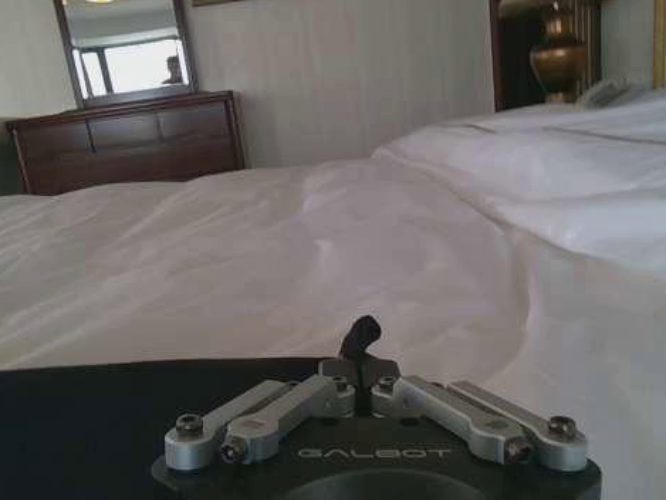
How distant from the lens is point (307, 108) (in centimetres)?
338.0

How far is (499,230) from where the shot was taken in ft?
2.065

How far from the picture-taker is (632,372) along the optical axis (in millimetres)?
290

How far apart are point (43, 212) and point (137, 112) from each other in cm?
186.1

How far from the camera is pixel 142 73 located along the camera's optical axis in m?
3.216

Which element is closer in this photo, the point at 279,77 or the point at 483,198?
the point at 483,198

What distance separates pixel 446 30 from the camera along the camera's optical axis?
10.973ft

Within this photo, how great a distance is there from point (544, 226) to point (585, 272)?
128 millimetres

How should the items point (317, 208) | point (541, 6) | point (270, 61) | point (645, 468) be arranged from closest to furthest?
point (645, 468)
point (317, 208)
point (541, 6)
point (270, 61)

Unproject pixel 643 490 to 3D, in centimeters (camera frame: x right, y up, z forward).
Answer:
(12.1, -9.4, 21.7)

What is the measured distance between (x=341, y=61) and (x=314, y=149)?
1.808ft

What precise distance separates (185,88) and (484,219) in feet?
9.604

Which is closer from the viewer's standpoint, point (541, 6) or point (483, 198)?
point (483, 198)

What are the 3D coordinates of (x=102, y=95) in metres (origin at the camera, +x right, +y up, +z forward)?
(-1.340, 0.899, 3.208)

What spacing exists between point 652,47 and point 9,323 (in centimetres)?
217.4

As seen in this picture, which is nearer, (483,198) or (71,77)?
(483,198)

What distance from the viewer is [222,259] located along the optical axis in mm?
588

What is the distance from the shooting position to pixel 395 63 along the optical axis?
3363 mm

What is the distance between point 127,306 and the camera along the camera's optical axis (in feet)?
1.603

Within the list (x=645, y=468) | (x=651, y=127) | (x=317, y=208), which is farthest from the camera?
(x=317, y=208)

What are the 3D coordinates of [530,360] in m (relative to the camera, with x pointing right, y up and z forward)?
(0.109, -0.061, 0.307)

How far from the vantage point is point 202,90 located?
3288 mm

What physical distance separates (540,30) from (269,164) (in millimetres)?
1776
